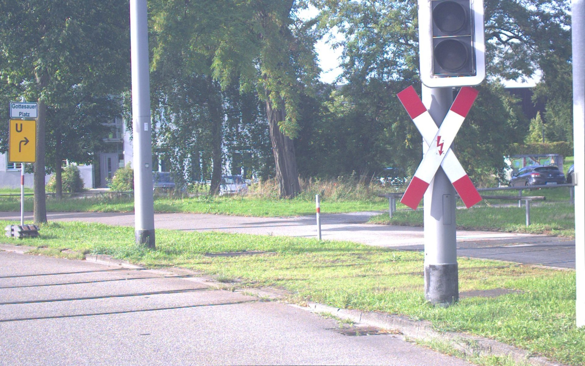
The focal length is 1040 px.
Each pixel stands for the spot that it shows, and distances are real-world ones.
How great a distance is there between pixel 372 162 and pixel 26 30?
21168 mm

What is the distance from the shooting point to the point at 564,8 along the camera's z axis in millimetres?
38070

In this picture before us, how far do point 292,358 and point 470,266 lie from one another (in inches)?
311

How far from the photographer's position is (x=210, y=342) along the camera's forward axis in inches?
363

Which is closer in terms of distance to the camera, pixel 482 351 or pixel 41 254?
pixel 482 351

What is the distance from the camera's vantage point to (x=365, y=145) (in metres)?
42.5

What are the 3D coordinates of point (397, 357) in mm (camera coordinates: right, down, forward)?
(869, 1428, 8452)

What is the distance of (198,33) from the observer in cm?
2630

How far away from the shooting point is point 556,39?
3778 centimetres

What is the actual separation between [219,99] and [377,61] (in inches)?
298

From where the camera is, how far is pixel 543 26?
39995mm

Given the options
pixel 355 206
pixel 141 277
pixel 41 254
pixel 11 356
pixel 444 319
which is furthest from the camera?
pixel 355 206

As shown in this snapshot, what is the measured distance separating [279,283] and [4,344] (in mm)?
4976

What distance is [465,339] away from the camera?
8603 millimetres

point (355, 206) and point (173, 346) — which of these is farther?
point (355, 206)

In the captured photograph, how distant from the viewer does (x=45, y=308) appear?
38.3ft

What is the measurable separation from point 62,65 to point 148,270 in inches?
299

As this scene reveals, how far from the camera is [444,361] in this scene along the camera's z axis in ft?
27.0

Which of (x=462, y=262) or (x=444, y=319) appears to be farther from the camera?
(x=462, y=262)

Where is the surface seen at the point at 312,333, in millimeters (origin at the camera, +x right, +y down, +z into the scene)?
(204, 1434, 9766)

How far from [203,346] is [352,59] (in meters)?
29.4

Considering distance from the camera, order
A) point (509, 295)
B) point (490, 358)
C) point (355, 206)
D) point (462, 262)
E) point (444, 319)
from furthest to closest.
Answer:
point (355, 206) > point (462, 262) > point (509, 295) > point (444, 319) > point (490, 358)

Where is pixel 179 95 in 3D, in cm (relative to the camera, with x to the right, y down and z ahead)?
(-410, -306, 3862)
